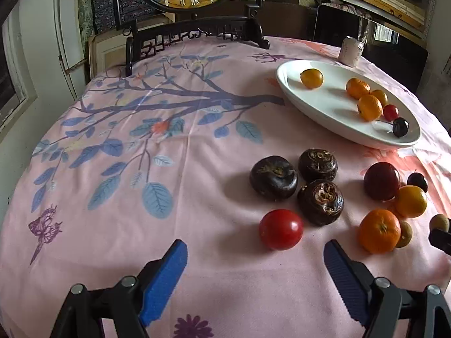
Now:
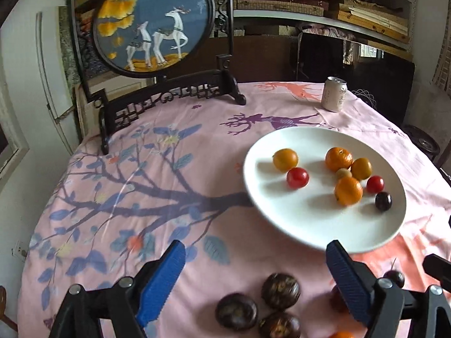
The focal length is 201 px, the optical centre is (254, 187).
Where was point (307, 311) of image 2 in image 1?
[345, 190]
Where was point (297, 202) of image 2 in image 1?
[324, 107]
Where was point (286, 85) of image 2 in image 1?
[305, 42]
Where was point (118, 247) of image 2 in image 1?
[139, 132]
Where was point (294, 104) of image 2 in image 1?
[313, 54]
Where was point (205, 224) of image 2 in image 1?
[237, 112]
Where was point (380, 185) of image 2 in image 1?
[395, 113]
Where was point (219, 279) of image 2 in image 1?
[252, 152]
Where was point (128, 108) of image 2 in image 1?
[155, 39]
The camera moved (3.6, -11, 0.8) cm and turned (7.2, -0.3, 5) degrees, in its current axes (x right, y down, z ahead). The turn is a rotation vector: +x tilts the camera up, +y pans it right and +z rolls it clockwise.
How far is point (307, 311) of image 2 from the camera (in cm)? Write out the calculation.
In image 1: (345, 190)
Lens distortion: too large to triangulate
Estimated depth ≈ 17.6 cm
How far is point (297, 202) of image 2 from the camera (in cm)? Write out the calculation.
In image 1: (324, 107)
Lens distortion: too large to triangulate
Estimated depth ≈ 27.1 cm
